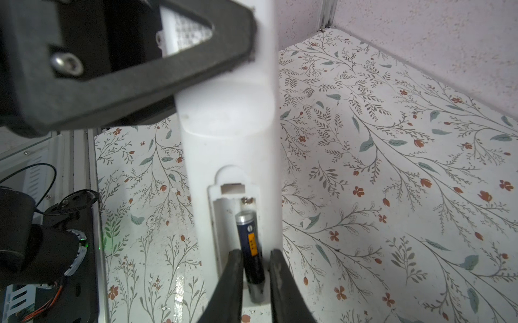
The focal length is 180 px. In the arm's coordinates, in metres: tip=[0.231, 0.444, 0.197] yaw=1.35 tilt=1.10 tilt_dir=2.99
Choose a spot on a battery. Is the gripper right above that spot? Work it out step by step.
Battery: at (245, 218)
Going straight down, the gripper lands at: (255, 260)
Error right in the picture ≈ -0.002 m
Error up in the picture ≈ 0.014 m
Picture right, in the arm's axes = (cos(yaw), sin(yaw)) = (cos(1.35), sin(1.35)) = (0.219, 0.976)
Picture up, in the arm's axes = (-sin(yaw), cos(yaw)) = (-0.976, 0.219)
Move = error right × picture right + error up × picture up = -0.002 × (0.219, 0.976) + 0.014 × (-0.976, 0.219) = (-0.014, 0.001) m
New position = tip + move = (0.231, 0.444) + (-0.014, 0.001) = (0.217, 0.445) m
Distance to move = √((-0.014)² + 0.001²) = 0.014 m
Lined up (within 0.02 m)? 0.014 < 0.02, so yes
